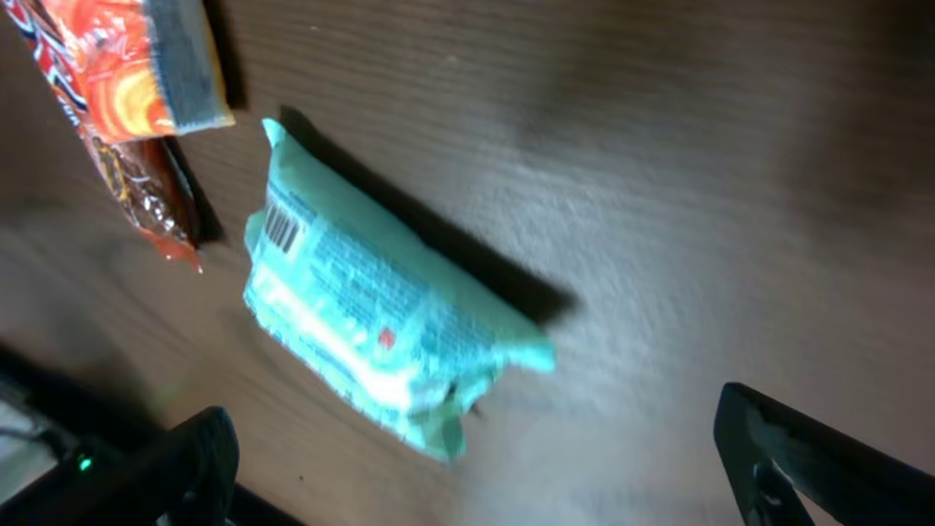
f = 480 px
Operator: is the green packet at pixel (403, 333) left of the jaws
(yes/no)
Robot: Yes.
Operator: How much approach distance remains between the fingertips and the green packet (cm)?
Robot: Approximately 5 cm.
